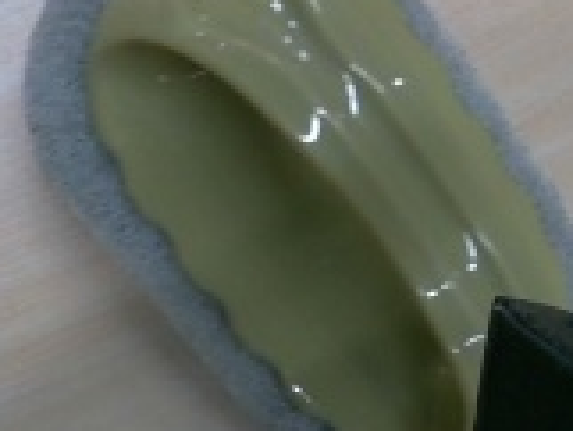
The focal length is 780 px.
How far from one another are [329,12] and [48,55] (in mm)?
60

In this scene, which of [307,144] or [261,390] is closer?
[307,144]

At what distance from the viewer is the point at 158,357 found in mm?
171

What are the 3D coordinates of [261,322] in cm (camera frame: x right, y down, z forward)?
(-0.5, 2.1, 15.0)

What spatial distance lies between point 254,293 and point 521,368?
0.208ft

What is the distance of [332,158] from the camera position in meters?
0.132

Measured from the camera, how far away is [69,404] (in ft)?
0.541

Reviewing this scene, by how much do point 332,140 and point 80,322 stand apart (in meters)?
0.071

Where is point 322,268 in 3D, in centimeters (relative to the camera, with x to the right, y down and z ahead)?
(0.6, 1.0, 14.6)

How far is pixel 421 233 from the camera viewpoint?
138 mm

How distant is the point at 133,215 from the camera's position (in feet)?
0.497

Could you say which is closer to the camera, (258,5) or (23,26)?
(258,5)

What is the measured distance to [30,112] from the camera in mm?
158

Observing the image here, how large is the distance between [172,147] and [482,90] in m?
0.082

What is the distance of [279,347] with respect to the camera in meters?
0.151

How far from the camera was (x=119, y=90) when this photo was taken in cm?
14.3

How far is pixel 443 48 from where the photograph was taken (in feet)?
0.618

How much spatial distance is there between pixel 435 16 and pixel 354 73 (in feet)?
0.209

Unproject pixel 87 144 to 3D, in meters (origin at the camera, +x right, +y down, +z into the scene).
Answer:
(-0.040, -0.014, 0.153)
